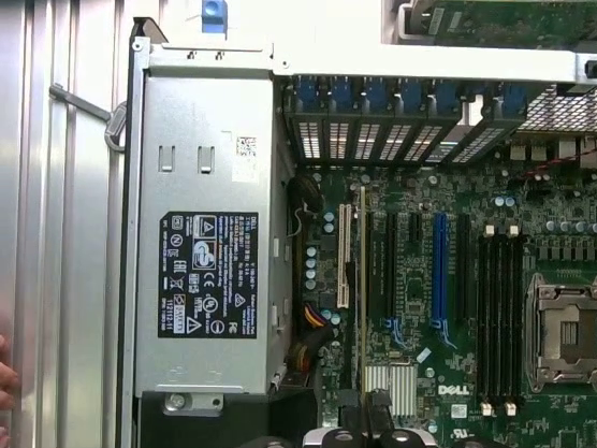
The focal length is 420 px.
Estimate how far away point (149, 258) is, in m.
0.21
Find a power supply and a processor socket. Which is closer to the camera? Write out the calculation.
Power supply: pixel (205, 279), depth ≈ 21.4 cm
Processor socket: pixel (566, 327), depth ≈ 36.3 cm
Depths: 21.4 < 36.3
Closer to the camera: power supply
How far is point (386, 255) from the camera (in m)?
0.36
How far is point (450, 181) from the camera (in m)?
0.37
